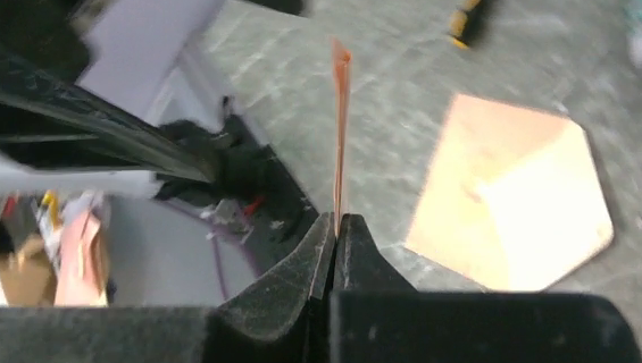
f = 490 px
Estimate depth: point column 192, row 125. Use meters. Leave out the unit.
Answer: 0.558
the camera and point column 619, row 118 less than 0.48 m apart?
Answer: yes
